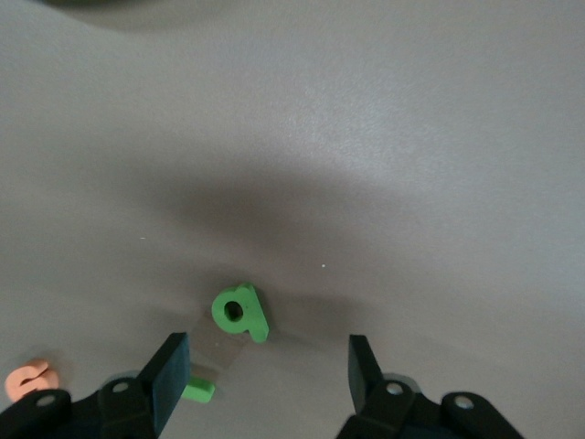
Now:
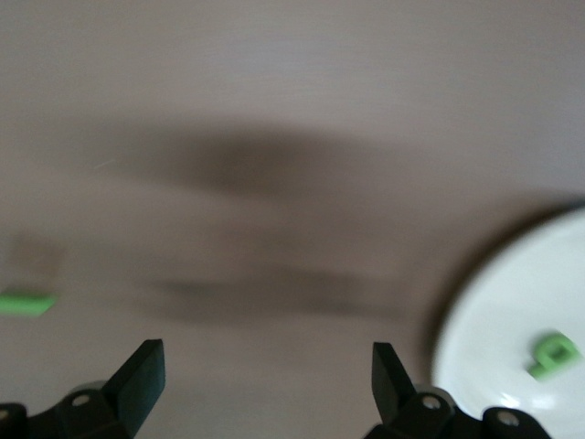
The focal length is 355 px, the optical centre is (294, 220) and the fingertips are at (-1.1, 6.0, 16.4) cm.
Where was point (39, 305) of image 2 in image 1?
[208, 392]
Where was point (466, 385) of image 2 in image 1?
out of view
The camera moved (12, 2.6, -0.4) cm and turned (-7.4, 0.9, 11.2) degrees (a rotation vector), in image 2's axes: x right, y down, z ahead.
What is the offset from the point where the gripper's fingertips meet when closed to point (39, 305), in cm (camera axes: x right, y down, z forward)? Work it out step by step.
Same point in image 1: (208, 392)
Lens distortion: small
Without the rotation = (208, 392) rotated by (7.4, -0.9, -11.2) degrees = (236, 352)
Disparity in x = 236 - 39 = 197 px
Pixels from centre = 236 - 294 = -58 px
Depth = (focal length * move right - pixels from centre * move ahead) / disparity = (355 * 12 - (-58) * (-0.4)) / 197 = (4260 - 23.2) / 197 = 4236.8 / 197 = 21.5 cm
Right of the camera ≈ -15.7 cm
Down from the camera ≈ 5.2 cm
From the fingertips = (right, down, depth) - fingertips = (-15.7, 5.2, 21.5) - (-1.1, 6.0, 16.4) = (-14.6, -0.8, 5.1) cm
Between the fingers? no
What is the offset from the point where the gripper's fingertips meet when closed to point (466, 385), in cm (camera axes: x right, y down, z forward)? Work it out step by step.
Same point in image 1: out of view, so can't triangulate
Depth ≈ 23.2 cm
Right of the camera ≈ 11.4 cm
Down from the camera ≈ 10.9 cm
From the fingertips = (right, down, depth) - fingertips = (11.4, 10.9, 23.2) - (-1.1, 6.0, 16.4) = (12.5, 4.9, 6.8) cm
Between the fingers? no
